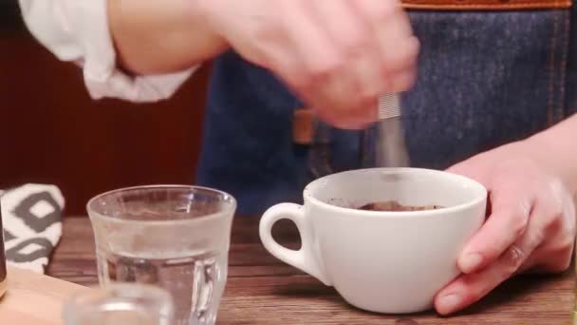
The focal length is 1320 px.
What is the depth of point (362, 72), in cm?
72.5
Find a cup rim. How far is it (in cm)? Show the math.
Location: (400, 213)
Endpoints: (305, 196), (487, 194)
Size in the image = √((487 − 305)² + (196 − 194)²) = 182 px
Real size ≈ 10.1 cm
Depth = focal length × real size / size in the image = 1320 × 10.1 / 182 = 73.3 cm
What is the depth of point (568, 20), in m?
0.97
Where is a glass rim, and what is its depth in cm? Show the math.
Location: (160, 186)
Endpoints: (86, 205), (236, 203)
Size in the image = √((236 − 86)² + (205 − 203)²) = 150 px
Real size ≈ 8.2 cm
Depth = focal length × real size / size in the image = 1320 × 8.2 / 150 = 72.2 cm
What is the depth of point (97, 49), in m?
0.90
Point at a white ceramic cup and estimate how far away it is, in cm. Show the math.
Location: (381, 237)
Endpoints: (263, 242), (481, 223)
Size in the image = √((481 − 263)² + (242 − 223)²) = 219 px
Real size ≈ 12.0 cm
Depth = focal length × real size / size in the image = 1320 × 12.0 / 219 = 72.3 cm
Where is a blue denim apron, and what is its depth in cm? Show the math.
Location: (438, 109)
Endpoints: (202, 158), (572, 58)
Size in the image = √((572 − 202)² + (158 − 58)²) = 383 px
Real size ≈ 29.0 cm
Depth = focal length × real size / size in the image = 1320 × 29.0 / 383 = 99.9 cm
